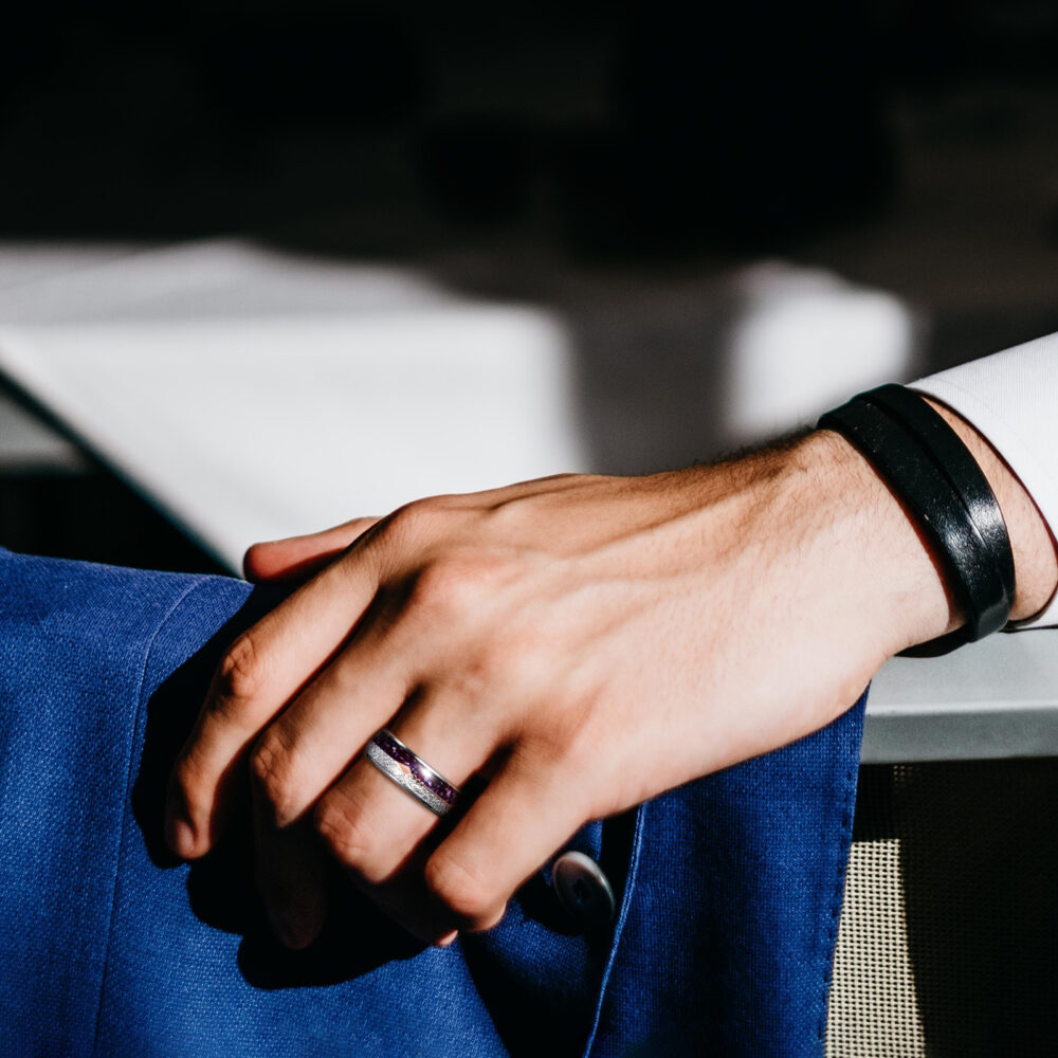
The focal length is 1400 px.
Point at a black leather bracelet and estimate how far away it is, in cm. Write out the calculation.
Position in the image: (937, 504)
Endpoints: (872, 391), (1007, 618)
Size in the image = sqrt((1007 - 872)^2 + (618 - 391)^2) = 264 px
True size: about 6.1 cm
Distance from the camera = focal length * true size / size in the image = 1400 * 6.1 / 264 = 32.3 cm
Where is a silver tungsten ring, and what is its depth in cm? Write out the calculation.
Position in the image: (412, 772)
Endpoints: (371, 740), (452, 806)
Size in the image = sqrt((452 - 371)^2 + (806 - 740)^2) = 104 px
True size: about 2.2 cm
Distance from the camera = focal length * true size / size in the image = 1400 * 2.2 / 104 = 29.6 cm
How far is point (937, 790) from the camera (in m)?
0.333
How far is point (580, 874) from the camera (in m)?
0.303
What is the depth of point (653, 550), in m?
0.328
